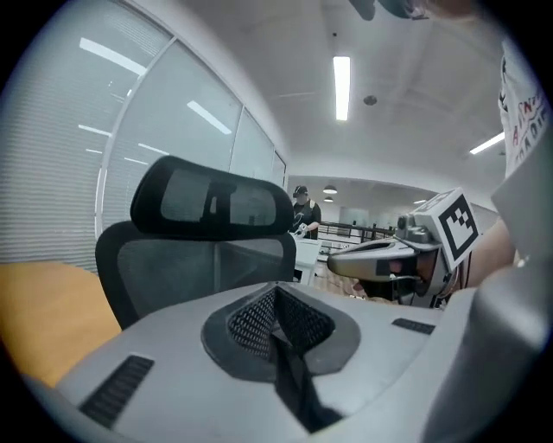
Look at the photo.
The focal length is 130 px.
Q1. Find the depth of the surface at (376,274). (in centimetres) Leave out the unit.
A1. 11.0

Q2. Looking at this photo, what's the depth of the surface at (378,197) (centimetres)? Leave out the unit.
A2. 365.7

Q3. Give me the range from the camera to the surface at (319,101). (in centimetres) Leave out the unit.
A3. 205.9

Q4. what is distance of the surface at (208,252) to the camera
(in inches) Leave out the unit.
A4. 11.0

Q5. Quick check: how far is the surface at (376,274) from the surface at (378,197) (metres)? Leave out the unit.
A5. 4.908

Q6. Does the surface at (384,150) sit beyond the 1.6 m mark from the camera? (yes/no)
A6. Yes

